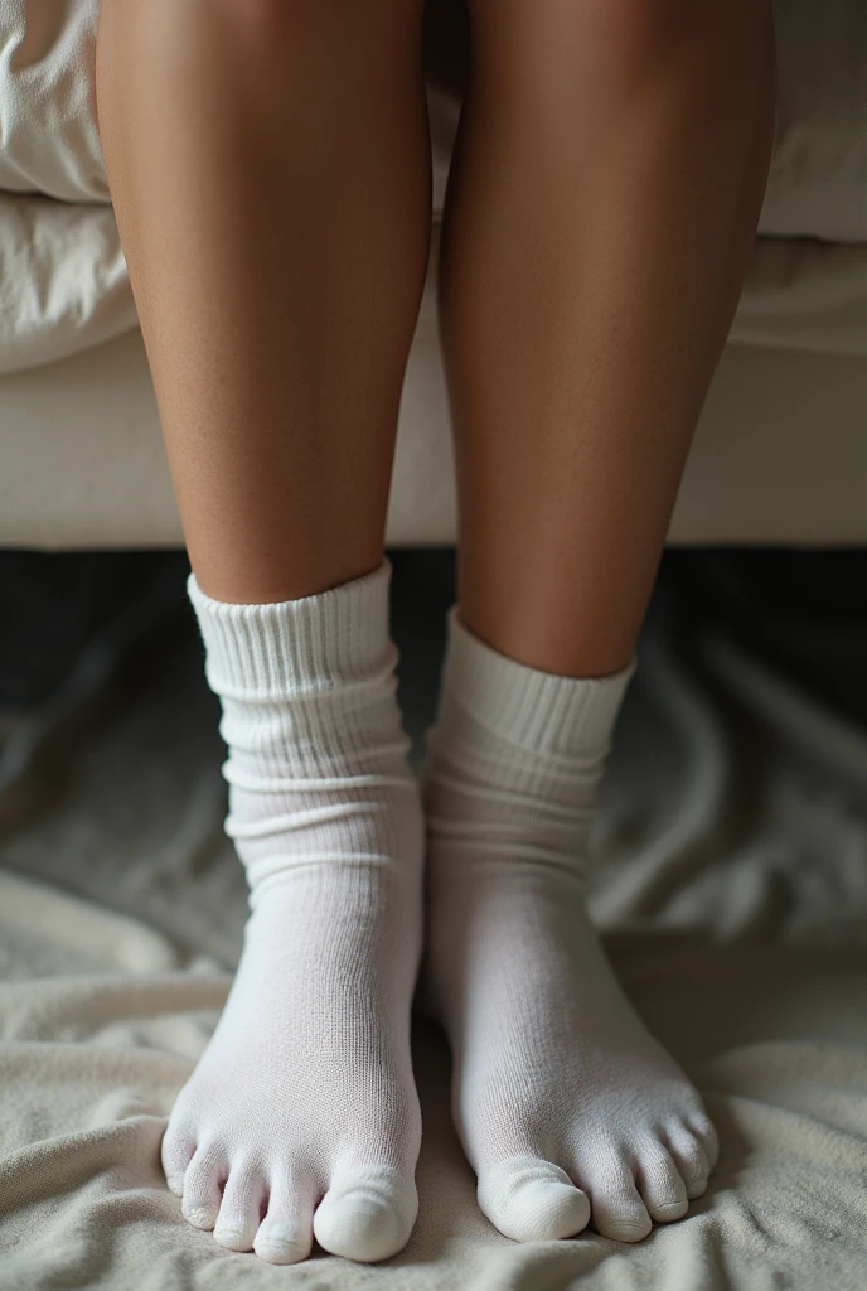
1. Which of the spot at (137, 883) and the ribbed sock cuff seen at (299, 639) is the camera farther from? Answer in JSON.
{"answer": "spot at (137, 883)"}
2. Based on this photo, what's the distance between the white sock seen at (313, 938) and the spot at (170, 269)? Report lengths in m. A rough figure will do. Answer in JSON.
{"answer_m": 0.26}
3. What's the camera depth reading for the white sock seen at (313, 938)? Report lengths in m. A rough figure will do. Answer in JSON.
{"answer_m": 0.74}
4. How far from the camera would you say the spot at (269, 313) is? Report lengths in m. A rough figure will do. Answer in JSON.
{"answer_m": 0.69}
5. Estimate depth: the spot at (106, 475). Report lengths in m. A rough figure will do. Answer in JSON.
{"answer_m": 0.87}
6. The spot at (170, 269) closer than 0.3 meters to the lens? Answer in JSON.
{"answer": false}
